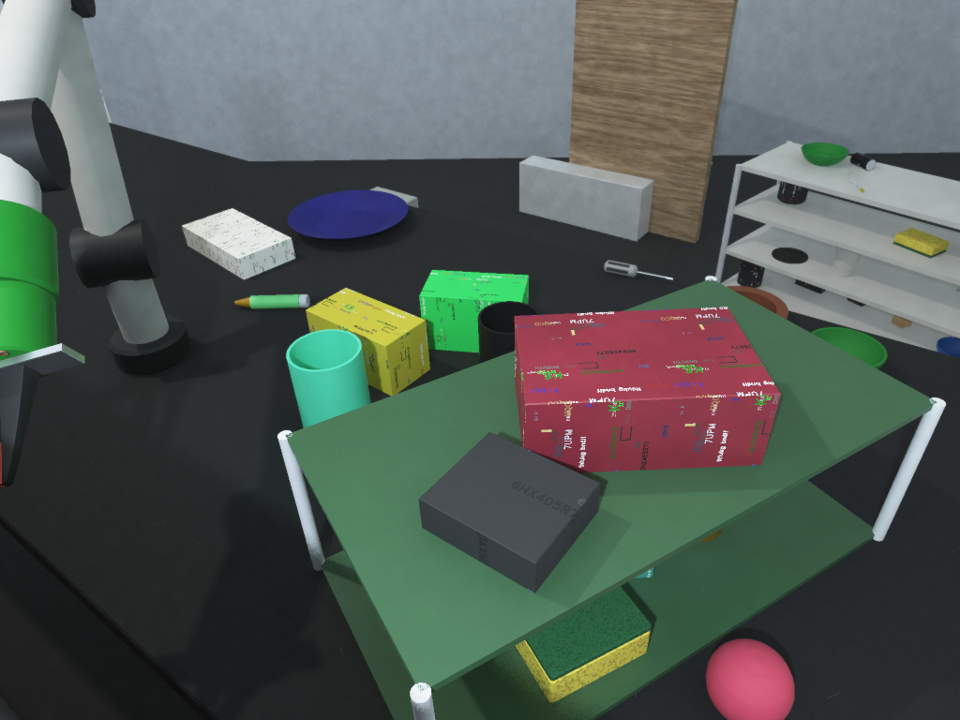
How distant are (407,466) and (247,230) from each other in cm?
73.9

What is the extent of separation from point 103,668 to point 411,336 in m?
1.248

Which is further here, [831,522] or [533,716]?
[831,522]

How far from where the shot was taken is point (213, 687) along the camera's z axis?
51.1cm

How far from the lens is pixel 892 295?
186.0 cm

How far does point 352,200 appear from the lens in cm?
122.9

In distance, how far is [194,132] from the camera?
13.331 ft

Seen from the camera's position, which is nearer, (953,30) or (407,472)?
(407,472)

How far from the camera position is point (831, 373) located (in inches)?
21.55

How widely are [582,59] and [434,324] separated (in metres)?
2.490

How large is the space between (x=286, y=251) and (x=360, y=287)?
0.154 meters

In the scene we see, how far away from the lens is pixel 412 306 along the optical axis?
3.114 feet

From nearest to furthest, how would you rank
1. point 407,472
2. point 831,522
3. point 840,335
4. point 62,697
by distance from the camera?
point 407,472 → point 831,522 → point 840,335 → point 62,697

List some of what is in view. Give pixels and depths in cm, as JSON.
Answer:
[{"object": "marker", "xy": [275, 301], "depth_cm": 94.4}, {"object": "plate", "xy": [348, 215], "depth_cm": 120.0}]

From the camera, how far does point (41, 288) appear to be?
0.470 m

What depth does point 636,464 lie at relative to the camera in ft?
1.520

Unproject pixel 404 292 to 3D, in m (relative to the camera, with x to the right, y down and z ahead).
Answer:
(-0.108, -0.097, 0.982)

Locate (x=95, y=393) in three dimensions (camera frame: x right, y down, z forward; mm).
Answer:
(-454, 39, 811)
